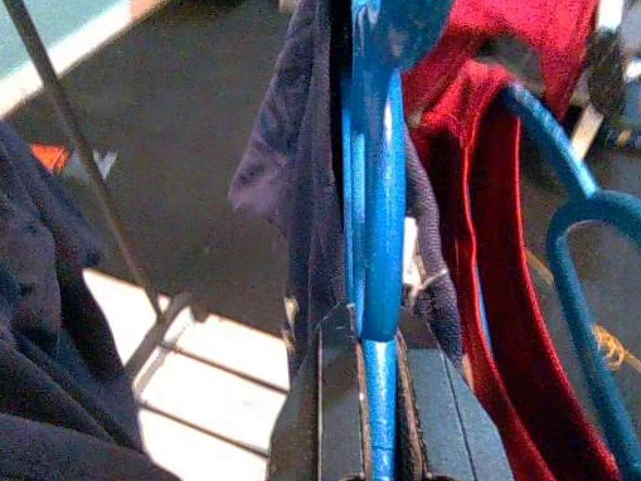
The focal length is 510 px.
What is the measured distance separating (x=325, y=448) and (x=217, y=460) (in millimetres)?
881

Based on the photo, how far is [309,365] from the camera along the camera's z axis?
8.0 centimetres

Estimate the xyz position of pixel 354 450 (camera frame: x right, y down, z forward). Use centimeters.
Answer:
(0.4, 2.7, 6.5)

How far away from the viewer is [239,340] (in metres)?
1.008

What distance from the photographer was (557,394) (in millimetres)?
154

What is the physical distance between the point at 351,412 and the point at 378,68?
0.047 metres

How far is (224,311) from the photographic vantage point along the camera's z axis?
1.049m

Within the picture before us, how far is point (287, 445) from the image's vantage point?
70mm

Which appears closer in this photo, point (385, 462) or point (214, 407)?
point (385, 462)

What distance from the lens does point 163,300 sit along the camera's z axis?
1066 mm

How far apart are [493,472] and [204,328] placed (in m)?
0.996

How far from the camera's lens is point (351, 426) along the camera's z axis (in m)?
0.067

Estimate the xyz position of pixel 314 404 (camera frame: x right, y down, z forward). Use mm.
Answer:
(-1, 23, 72)

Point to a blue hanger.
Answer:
(374, 208)

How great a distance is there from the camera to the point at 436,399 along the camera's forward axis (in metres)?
0.071

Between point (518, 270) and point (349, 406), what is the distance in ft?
0.402
